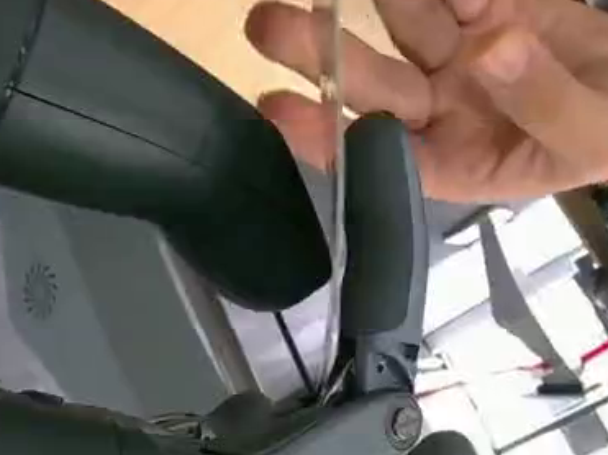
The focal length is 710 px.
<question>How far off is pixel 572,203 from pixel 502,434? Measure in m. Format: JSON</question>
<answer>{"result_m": 4.06}</answer>
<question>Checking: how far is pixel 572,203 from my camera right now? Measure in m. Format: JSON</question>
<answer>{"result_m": 2.25}</answer>
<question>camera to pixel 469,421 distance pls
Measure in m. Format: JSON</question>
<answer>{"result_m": 5.79}</answer>
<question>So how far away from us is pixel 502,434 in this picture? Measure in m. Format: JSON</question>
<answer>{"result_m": 5.79}</answer>
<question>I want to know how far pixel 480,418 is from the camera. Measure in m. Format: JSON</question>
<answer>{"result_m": 5.88}</answer>
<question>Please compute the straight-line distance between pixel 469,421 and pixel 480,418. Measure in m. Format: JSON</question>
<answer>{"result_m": 0.15}</answer>
